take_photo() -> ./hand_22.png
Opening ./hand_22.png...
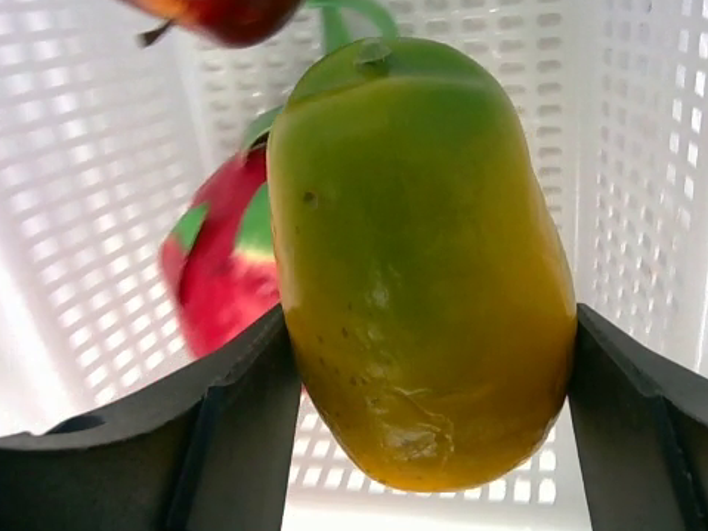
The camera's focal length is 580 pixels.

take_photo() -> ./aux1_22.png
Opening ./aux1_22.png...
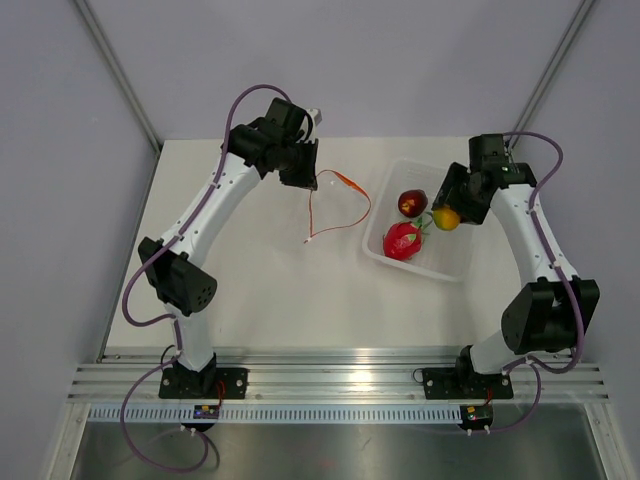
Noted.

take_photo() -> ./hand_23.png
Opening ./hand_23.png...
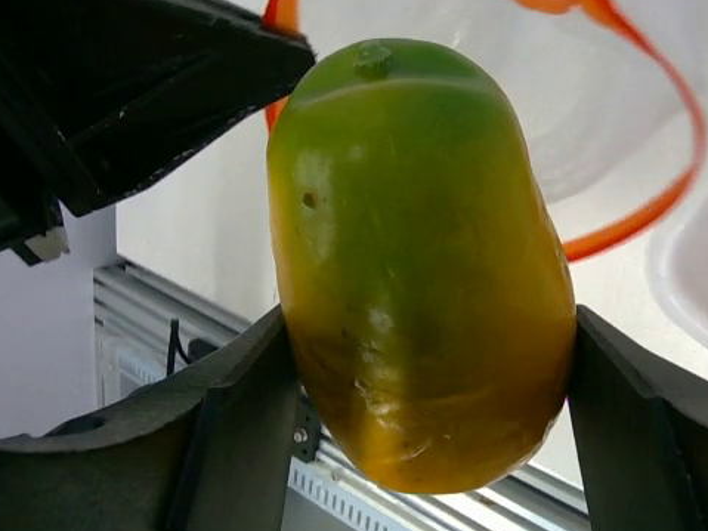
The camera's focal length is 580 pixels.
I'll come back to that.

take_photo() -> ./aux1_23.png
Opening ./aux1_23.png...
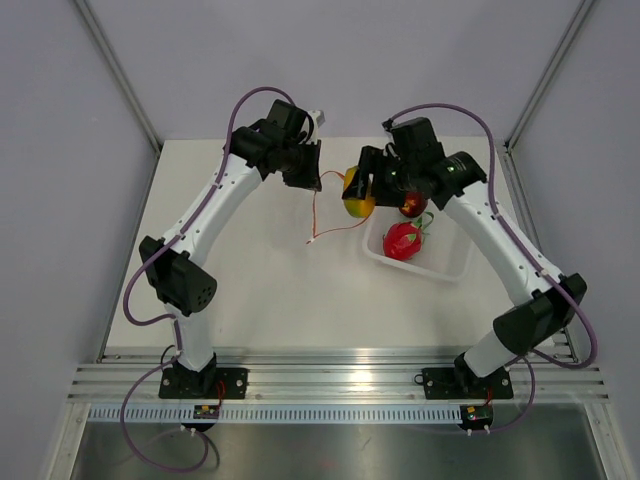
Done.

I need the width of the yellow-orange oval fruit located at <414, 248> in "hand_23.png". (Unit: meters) Around 0.058 m.
